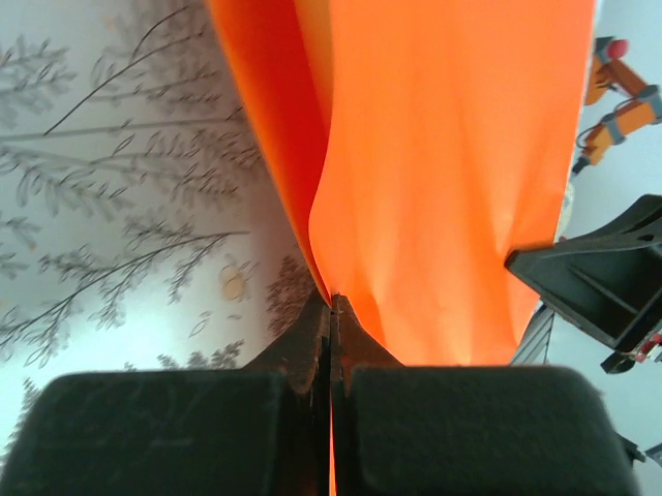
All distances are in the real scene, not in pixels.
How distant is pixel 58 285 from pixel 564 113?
0.25m

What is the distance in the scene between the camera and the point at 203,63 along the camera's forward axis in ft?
0.47

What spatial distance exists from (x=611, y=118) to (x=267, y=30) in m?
0.65

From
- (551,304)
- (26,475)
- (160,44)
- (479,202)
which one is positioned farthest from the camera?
(551,304)

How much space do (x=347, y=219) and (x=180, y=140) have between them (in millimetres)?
71

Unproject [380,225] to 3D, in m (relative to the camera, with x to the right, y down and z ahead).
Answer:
(0.025, -0.011, 0.188)

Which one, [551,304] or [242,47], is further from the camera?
[551,304]

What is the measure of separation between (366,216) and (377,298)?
44mm

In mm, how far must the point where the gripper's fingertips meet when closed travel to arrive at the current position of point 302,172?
49

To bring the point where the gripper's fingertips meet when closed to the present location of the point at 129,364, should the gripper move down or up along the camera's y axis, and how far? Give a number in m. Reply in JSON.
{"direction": "down", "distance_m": 0.024}

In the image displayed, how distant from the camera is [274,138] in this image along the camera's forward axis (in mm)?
147

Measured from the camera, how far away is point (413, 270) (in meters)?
0.21

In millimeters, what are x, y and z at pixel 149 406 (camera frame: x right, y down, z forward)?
(-14, 13, 32)

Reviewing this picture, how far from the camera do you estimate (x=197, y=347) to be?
170 mm

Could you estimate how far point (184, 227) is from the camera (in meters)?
0.15

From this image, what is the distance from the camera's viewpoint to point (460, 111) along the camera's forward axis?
0.20m

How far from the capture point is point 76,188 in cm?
12.4

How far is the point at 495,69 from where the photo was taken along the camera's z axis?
20.1cm

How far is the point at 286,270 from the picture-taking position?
0.653 feet

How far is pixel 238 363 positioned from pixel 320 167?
0.323ft

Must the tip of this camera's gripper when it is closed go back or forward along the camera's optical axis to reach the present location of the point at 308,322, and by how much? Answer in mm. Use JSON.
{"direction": "back", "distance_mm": 40}

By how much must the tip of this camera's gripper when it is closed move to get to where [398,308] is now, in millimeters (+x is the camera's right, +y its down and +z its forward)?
(37, 13, 65)

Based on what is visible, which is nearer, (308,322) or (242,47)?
(308,322)

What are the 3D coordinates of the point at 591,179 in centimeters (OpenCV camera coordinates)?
(41.8, -11.0, 63.5)

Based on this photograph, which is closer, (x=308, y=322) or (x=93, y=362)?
(x=308, y=322)

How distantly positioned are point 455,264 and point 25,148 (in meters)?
0.20

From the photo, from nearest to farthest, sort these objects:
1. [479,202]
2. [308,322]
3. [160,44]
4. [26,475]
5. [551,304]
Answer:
[26,475] → [308,322] → [160,44] → [479,202] → [551,304]
